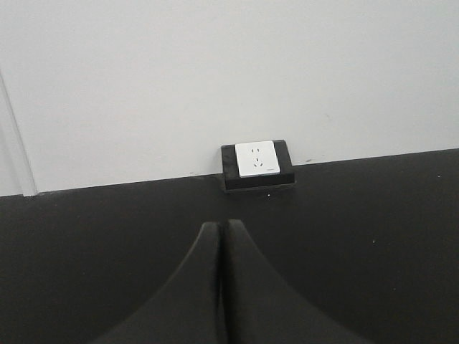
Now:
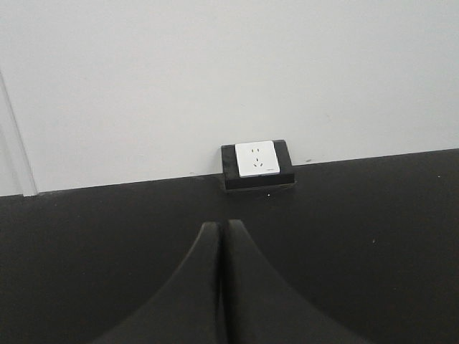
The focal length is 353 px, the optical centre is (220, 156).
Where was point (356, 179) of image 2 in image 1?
[356, 179]
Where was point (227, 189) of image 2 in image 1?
[227, 189]
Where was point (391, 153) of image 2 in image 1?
[391, 152]
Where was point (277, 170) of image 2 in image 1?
[278, 170]
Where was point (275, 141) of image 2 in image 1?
[275, 141]
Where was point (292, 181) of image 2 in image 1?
[293, 181]
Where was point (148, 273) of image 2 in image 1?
[147, 273]
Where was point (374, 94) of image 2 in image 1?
[375, 94]
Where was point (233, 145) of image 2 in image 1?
[233, 145]
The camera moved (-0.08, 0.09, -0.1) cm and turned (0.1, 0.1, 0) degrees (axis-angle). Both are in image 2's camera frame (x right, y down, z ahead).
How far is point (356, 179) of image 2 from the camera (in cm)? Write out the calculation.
In image 1: (356, 179)
Lens distortion: small
With the camera's turn undone = (356, 179) rotated by (-0.1, -0.1, 0) degrees = (355, 180)
Disparity in x = 355 − 356 = -1 px, too small to triangulate
Depth by eye ≈ 73.5 cm
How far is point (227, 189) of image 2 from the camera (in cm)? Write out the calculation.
In image 1: (227, 189)
Lens distortion: small
With the camera's turn undone = (227, 189) rotated by (-0.1, -0.1, 0) degrees = (226, 190)
Disparity in x = 226 − 227 = -1 px, too small to triangulate
Depth by eye ≈ 74.1 cm
